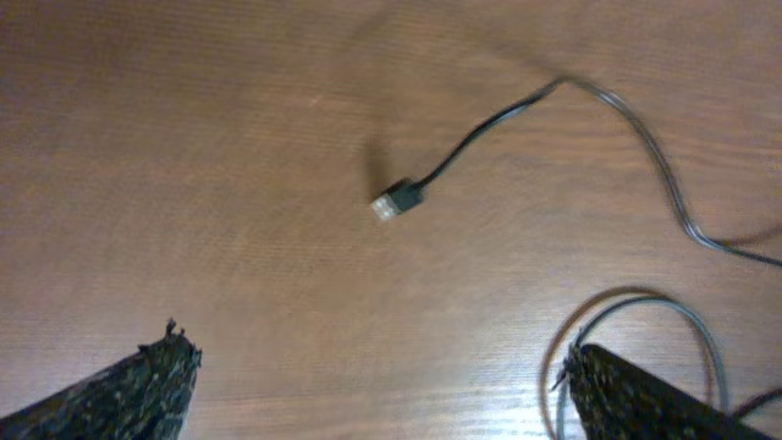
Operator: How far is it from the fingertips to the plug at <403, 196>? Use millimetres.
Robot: About 113 millimetres.
